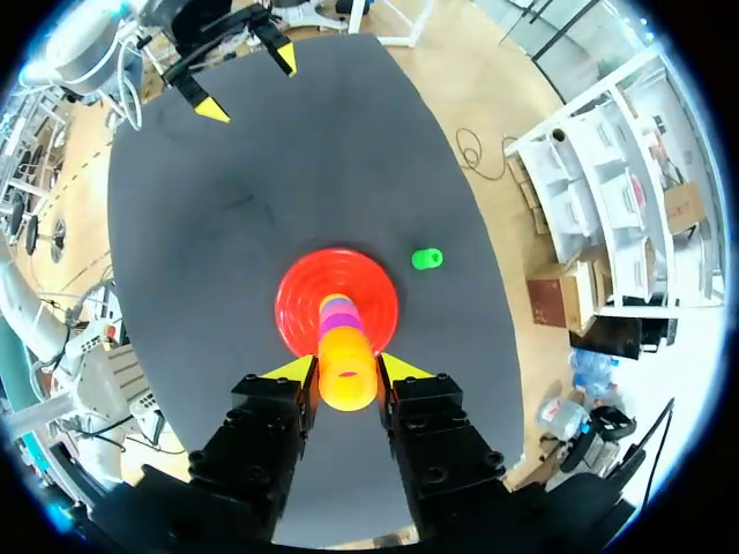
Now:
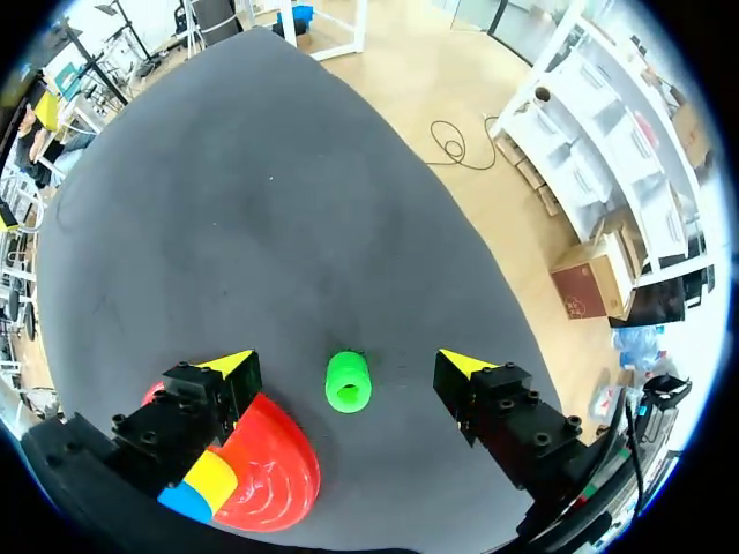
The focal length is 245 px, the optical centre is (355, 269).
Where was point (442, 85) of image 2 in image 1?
[476, 99]
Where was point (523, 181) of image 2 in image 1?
[522, 199]
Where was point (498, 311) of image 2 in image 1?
[488, 255]
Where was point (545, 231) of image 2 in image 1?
[530, 244]
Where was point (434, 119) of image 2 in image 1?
[461, 126]
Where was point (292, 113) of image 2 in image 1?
[410, 129]
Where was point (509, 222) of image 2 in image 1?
[501, 227]
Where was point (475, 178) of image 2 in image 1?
[482, 184]
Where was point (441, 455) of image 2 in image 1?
[455, 322]
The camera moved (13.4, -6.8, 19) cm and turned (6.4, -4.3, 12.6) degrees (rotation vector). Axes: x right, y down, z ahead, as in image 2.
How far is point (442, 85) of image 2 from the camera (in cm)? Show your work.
Match in image 1: (476, 99)
Lens distortion: too large to triangulate
Depth ≈ 113.8 cm
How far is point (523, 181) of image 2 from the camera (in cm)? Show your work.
Match in image 1: (522, 199)
Lens distortion: too large to triangulate
Depth ≈ 103.5 cm
